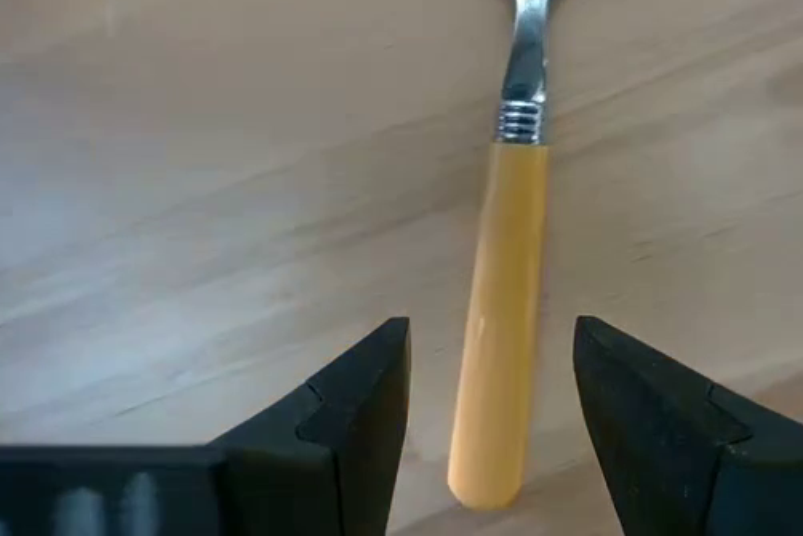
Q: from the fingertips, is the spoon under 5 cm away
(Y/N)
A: Y
